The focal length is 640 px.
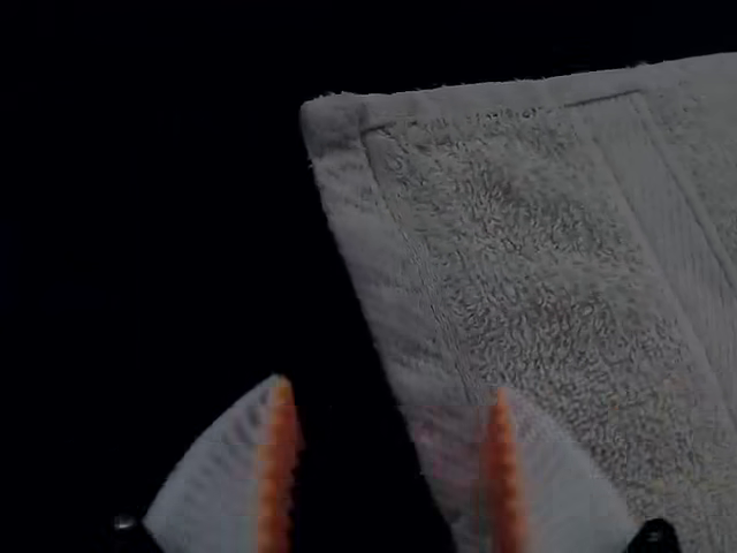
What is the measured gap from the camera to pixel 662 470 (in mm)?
116

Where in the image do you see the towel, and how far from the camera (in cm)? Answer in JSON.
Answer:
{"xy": [540, 230], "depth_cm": 13.3}

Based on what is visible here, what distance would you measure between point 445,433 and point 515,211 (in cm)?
5.0

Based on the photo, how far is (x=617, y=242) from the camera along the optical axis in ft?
0.442

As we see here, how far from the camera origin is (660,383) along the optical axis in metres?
0.123

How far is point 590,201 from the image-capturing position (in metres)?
0.138

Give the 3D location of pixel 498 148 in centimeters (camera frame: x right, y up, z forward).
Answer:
(2.3, 3.1, 13.9)

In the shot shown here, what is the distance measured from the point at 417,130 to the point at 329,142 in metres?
0.020

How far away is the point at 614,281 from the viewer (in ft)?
0.429

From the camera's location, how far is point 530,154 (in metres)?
0.140

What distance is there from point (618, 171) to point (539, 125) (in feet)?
0.073

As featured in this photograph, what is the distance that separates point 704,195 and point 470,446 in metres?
0.090

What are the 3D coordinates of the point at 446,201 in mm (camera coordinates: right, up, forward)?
(10, 18, 132)

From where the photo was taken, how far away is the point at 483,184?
0.135 metres

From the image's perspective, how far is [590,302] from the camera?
0.128m
